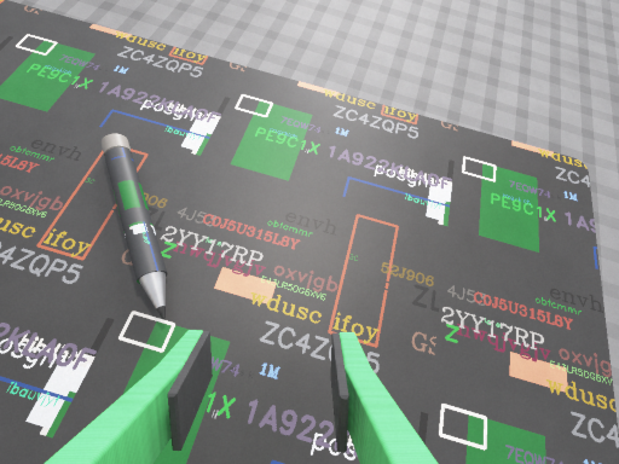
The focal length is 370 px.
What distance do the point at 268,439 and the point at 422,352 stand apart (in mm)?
89

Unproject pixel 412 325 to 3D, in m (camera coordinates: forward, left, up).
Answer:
(0.201, -0.057, -0.051)

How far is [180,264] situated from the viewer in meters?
0.203

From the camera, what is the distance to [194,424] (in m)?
0.169

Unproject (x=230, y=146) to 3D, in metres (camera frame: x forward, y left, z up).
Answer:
(0.242, 0.052, 0.056)

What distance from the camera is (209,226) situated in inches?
8.45

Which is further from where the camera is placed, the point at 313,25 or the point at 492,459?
the point at 313,25

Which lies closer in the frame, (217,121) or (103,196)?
(103,196)

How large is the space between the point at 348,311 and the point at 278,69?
7.55 inches

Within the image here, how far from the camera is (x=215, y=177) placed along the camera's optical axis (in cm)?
23.0

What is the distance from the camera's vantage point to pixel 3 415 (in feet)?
0.535

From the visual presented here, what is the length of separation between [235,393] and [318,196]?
12.2 centimetres

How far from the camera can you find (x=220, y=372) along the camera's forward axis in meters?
0.180

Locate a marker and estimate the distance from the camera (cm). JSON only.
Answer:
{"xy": [136, 220], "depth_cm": 19.5}

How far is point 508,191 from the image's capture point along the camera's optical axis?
250mm

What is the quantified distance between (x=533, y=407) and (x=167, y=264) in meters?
0.207

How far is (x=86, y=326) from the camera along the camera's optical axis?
0.183 metres
